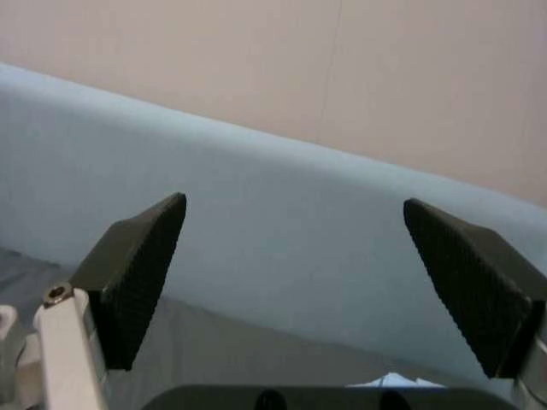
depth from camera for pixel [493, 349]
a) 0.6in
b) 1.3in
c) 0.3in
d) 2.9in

d) 2.9in

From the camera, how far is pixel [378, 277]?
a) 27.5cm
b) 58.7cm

b) 58.7cm

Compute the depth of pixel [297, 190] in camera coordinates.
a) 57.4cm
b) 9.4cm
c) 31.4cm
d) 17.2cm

a) 57.4cm

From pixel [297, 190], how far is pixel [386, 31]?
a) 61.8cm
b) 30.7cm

b) 30.7cm

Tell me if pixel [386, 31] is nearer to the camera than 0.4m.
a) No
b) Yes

a) No

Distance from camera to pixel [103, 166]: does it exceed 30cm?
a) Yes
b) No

a) Yes

